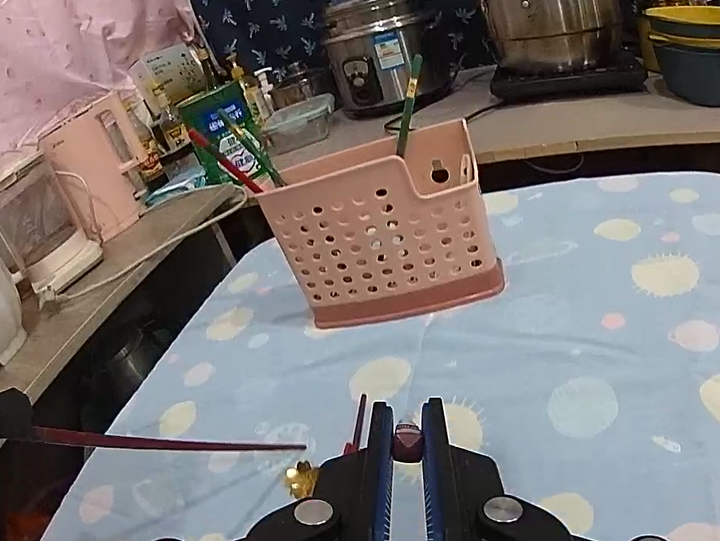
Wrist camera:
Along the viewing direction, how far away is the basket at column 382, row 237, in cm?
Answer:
39.8 centimetres.
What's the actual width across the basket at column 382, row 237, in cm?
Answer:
18.0 centimetres.
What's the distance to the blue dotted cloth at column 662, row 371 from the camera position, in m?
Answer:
0.293 metres.
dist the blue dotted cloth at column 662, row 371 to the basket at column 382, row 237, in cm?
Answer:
24.3 centimetres.
